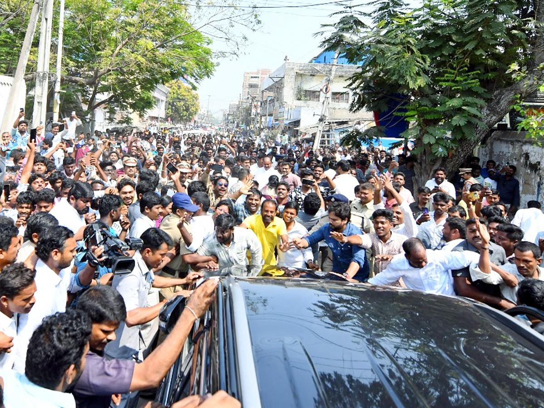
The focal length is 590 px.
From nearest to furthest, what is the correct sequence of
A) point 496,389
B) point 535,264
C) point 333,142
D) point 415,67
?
point 496,389 < point 535,264 < point 415,67 < point 333,142

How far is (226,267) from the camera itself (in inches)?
212

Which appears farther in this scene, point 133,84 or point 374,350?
point 133,84

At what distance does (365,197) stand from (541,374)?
5393mm

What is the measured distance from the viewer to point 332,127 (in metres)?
37.6

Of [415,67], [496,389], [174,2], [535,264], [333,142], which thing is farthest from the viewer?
[333,142]

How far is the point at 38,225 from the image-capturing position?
4.77m

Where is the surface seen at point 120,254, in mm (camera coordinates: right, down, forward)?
(-1020, 338, 3951)

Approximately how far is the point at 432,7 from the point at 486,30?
4.11 ft

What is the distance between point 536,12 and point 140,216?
9.10 m

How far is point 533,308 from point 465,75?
29.1 feet

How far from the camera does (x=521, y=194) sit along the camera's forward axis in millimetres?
11875

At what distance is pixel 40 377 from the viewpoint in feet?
8.03

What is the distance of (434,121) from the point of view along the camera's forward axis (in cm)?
1178

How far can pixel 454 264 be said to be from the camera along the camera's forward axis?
16.1ft

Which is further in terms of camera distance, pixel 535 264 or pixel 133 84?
pixel 133 84

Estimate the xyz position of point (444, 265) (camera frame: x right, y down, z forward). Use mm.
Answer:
(1438, 512, 4883)

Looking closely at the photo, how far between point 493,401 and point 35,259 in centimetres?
335

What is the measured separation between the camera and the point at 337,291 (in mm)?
3168

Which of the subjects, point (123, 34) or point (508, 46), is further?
point (123, 34)

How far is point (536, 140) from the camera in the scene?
9484mm

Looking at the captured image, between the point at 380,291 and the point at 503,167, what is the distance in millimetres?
9420

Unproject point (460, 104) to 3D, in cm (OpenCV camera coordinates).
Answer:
(358, -188, 1112)
